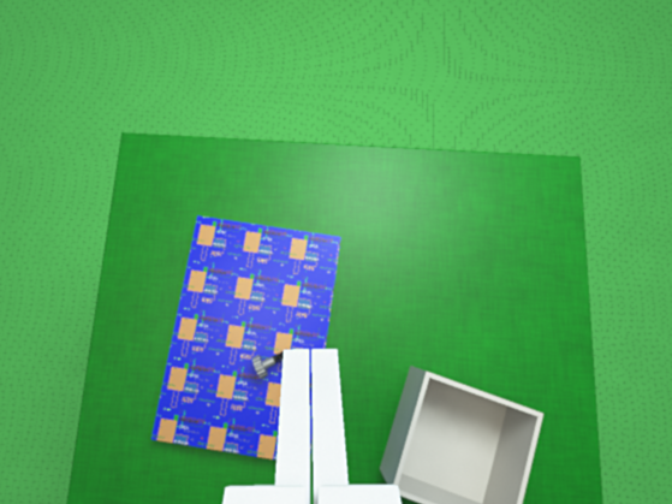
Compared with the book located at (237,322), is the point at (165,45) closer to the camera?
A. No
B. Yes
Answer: A
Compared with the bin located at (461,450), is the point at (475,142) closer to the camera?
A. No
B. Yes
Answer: A
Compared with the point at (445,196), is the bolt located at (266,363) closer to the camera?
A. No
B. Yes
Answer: B
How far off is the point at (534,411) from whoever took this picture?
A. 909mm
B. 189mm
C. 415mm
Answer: C
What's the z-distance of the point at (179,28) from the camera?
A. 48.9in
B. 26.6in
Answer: A
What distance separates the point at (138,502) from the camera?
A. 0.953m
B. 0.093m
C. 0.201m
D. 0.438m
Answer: D
